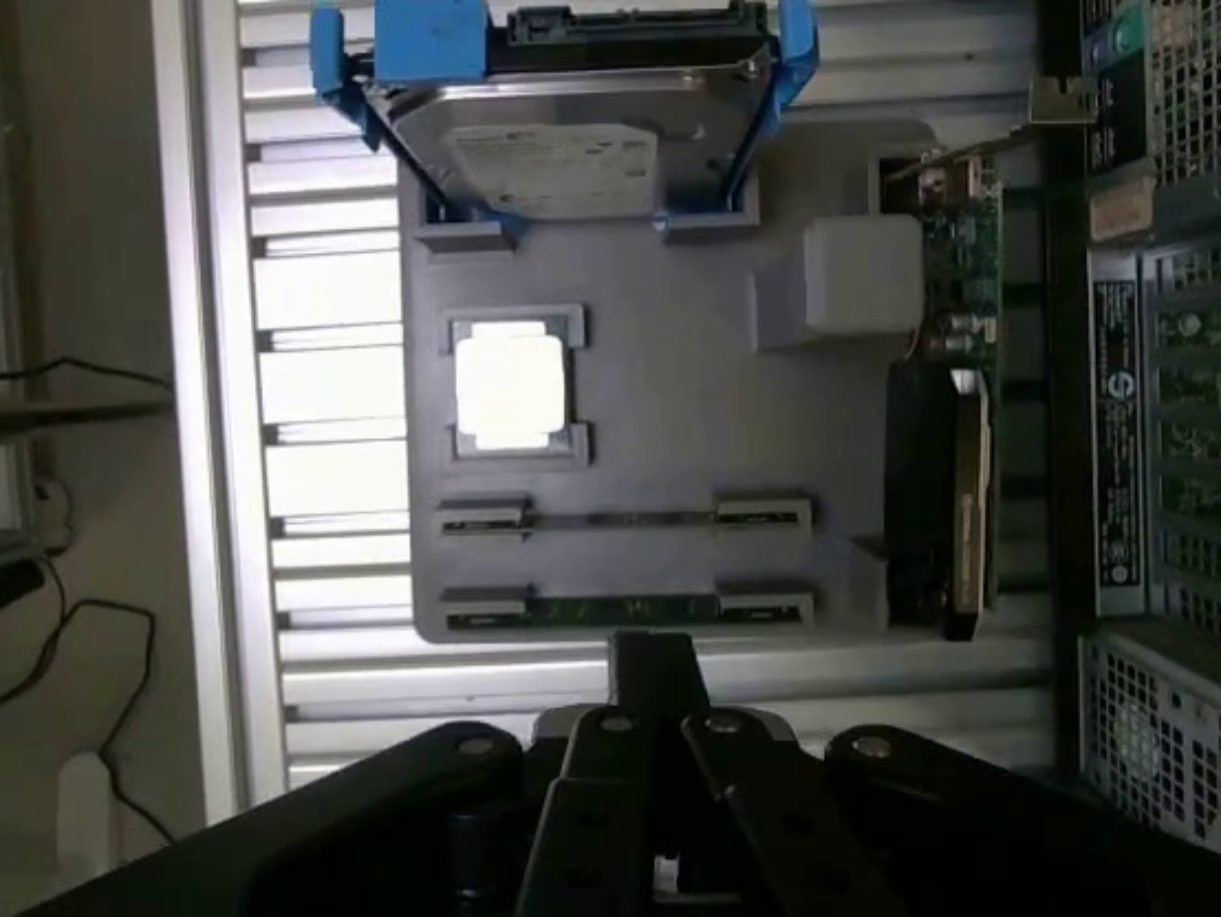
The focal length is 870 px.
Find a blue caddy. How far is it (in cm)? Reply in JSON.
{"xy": [395, 42], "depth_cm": 20.1}
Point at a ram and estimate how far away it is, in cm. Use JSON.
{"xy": [622, 607], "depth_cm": 35.0}
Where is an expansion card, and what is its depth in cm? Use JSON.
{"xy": [955, 278], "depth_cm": 28.6}
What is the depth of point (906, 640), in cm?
35.7
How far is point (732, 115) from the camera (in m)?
0.23
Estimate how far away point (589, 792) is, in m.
0.09
